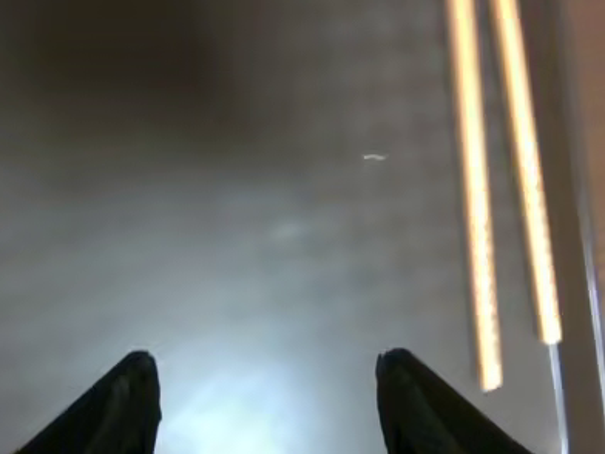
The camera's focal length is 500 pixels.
> If the gripper must move toward the chopsticks at <474, 152>, should it shift left or right in this view?
right
> Dragging the chopsticks at <474, 152> to the left in the image: toward the centre or away from the centre?
toward the centre
